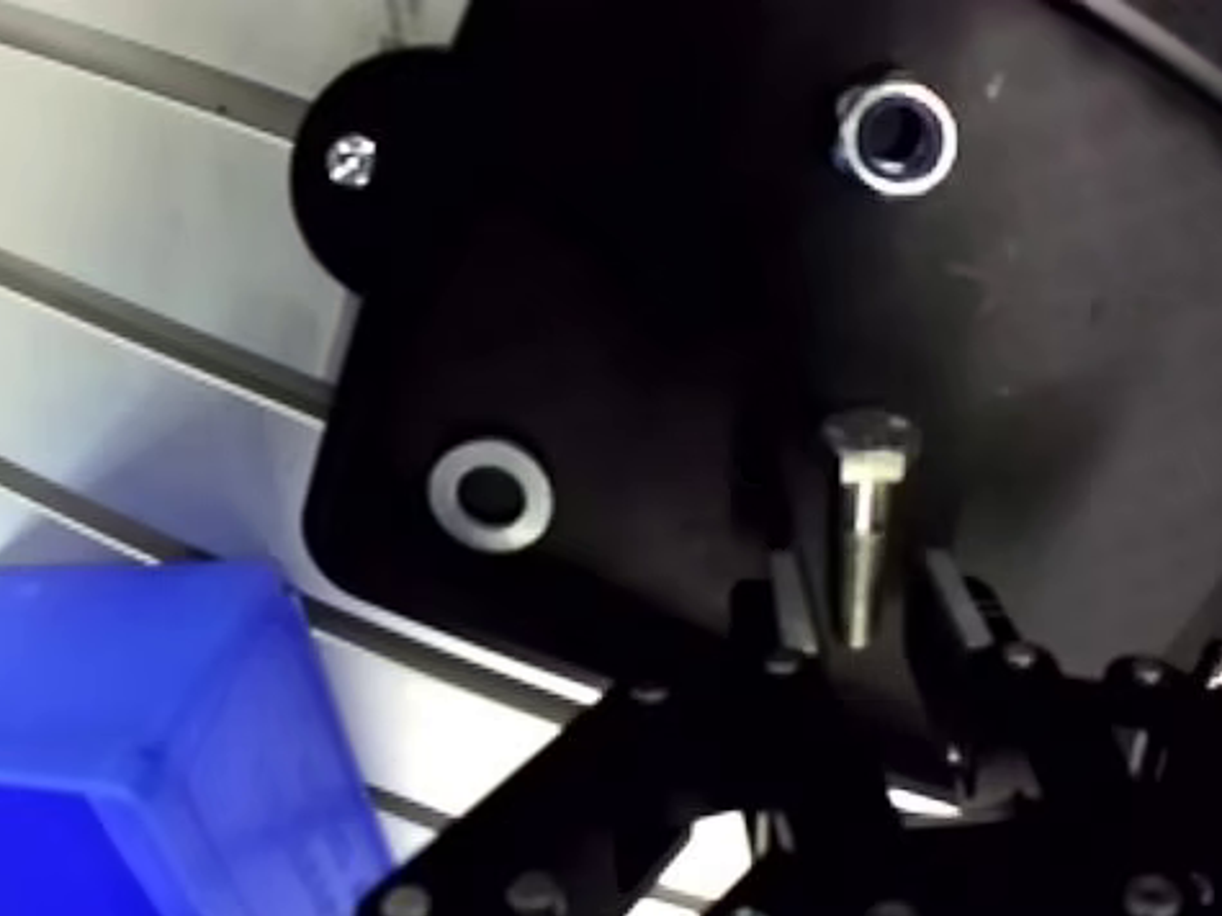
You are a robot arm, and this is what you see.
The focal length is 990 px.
depth order the black tray vs the blue bin - farther - The black tray.
lens-to-washer @ (482, 454) distance - 176 mm.
width of the washer @ (482, 454) - 24 mm.
